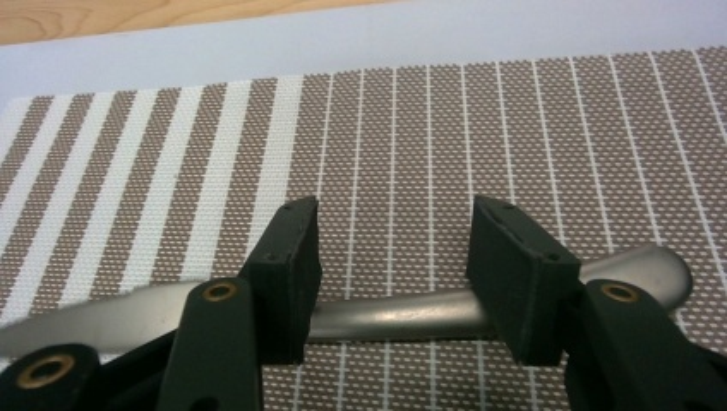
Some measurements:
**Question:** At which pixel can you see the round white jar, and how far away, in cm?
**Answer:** I can't spot any round white jar.

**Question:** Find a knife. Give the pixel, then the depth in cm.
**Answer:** <403, 314>, 10.3 cm

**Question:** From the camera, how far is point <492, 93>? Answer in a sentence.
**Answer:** From the viewpoint of this photo, point <492, 93> is 13.9 cm away.

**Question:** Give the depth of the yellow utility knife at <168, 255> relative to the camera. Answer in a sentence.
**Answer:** I can't answer that: there isn't a yellow utility knife in the photo.

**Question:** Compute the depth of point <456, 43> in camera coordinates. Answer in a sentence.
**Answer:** Point <456, 43> is at a depth of 15.2 cm.

